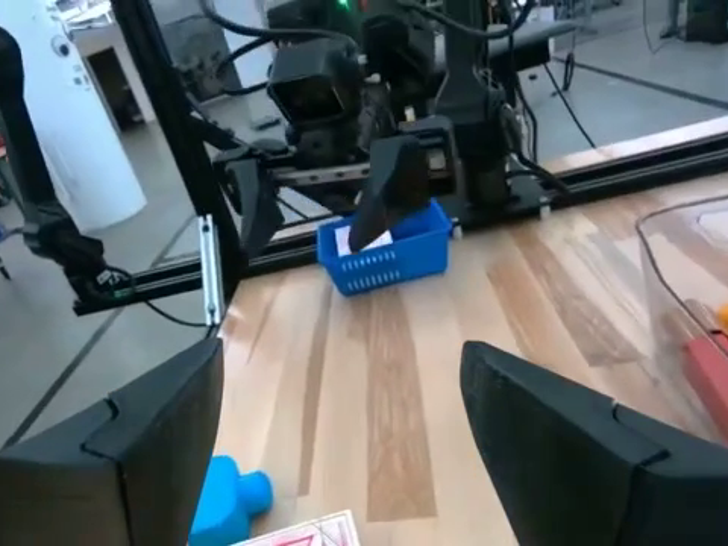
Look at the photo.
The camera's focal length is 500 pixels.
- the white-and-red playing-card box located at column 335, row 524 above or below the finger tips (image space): Below
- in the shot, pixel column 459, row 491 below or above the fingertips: Below
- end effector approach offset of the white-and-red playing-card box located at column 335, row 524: 14.2 centimeters
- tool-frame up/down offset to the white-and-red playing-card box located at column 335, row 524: Down: 20.3 centimeters
